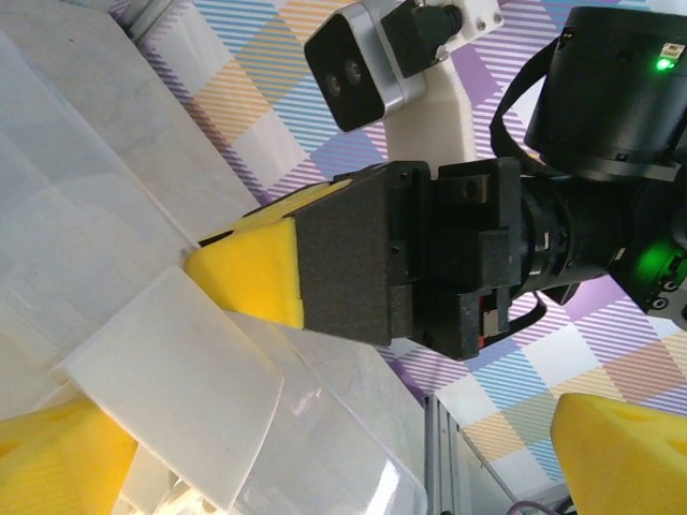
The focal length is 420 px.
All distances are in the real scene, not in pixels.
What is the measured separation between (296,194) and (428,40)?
0.076 meters

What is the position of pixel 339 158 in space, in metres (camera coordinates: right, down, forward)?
(0.003, -0.148, 0.620)

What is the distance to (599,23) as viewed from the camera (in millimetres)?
159

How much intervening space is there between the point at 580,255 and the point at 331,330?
12.3cm

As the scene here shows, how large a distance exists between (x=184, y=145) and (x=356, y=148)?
0.782 ft

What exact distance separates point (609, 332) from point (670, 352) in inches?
3.65

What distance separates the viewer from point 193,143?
1.725ft

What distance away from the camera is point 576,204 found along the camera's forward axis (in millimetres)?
186

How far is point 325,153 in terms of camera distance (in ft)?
2.036

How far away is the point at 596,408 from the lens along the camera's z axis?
8.1 centimetres

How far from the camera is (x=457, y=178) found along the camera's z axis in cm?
14.5

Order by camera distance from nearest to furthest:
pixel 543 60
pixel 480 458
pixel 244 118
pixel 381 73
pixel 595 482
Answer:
pixel 595 482 < pixel 381 73 < pixel 543 60 < pixel 244 118 < pixel 480 458

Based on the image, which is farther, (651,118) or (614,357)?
(614,357)

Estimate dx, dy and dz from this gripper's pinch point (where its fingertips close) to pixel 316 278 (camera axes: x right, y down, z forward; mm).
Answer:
(-7, -29, 40)

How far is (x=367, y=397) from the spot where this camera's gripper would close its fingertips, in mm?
464

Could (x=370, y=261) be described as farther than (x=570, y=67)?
No

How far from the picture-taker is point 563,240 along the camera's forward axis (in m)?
0.181

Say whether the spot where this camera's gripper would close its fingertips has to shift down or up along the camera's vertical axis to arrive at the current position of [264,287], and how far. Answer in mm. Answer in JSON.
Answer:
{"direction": "up", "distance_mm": 26}

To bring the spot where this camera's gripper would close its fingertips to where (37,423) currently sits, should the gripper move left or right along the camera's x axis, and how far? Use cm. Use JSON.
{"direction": "left", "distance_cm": 5.5}

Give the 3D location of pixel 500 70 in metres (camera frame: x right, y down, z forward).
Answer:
(0.211, -0.244, 0.541)

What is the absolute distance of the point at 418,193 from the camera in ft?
0.496

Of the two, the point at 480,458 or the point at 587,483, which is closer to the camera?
the point at 587,483

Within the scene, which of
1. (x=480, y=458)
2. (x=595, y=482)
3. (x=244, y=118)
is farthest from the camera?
(x=480, y=458)

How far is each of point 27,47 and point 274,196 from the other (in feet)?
1.139

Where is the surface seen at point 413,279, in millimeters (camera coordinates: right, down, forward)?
(28, 8, 155)

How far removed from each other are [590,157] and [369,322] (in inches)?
4.59

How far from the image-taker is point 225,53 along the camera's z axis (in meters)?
0.598
